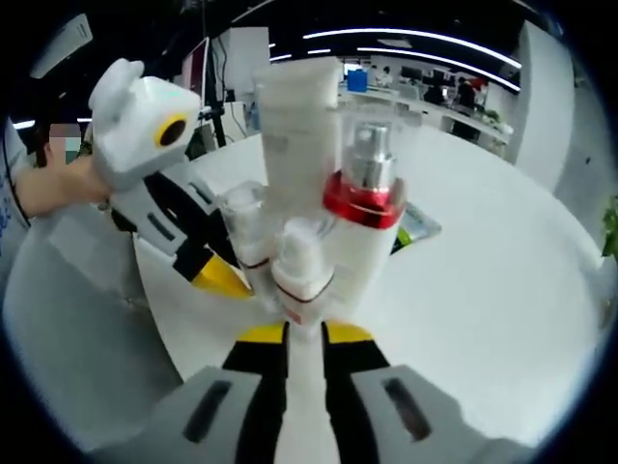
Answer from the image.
<question>Please compute the straight-line distance between the surface at (411,152) and the surface at (256,174). (in cm)</question>
<answer>41.0</answer>
<question>What's the distance to the surface at (243,95) from the camera position? (in cm)</question>
<answer>338.2</answer>
<question>For this image, determine the depth of the surface at (387,193). (in cm)</question>
<answer>8.0</answer>
<question>Which is at less depth: the surface at (256,174) or the surface at (411,152)?</question>
<answer>surface at (256,174)</answer>
<question>How far is the surface at (135,244) from me, looking through this camera? (in cm)</question>
<answer>25.3</answer>
<question>What is the depth value of the surface at (169,166)? (in cm)</question>
<answer>13.4</answer>
